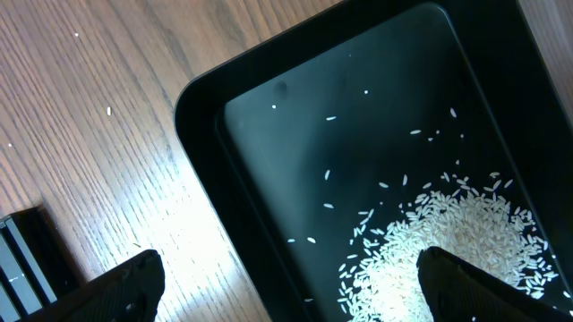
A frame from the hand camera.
Along the camera's viewing axis, the point at <556, 249> is 18.7 centimetres out.
Out of the point at <117, 252> and the point at <362, 50>, the one further from the camera is the point at <117, 252>.
The straight-line distance between the point at <117, 252> and the point at <437, 119> is 24.2 centimetres.
